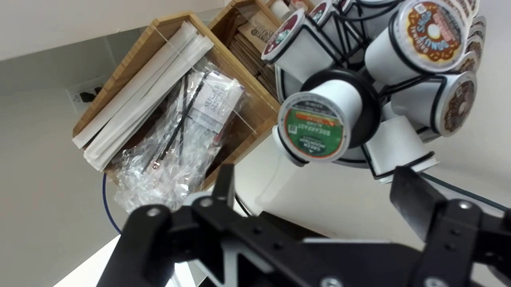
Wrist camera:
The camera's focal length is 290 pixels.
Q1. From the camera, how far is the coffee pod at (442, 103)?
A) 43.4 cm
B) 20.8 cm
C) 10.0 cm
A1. B)

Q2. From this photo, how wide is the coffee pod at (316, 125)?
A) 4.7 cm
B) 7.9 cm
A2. A)

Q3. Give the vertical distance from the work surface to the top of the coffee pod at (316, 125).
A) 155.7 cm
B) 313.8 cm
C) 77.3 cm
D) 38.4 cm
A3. D)

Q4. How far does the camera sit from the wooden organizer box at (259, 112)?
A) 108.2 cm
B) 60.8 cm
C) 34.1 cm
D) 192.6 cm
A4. C)

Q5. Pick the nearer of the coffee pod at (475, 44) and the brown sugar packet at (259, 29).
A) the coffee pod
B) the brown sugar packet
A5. A)

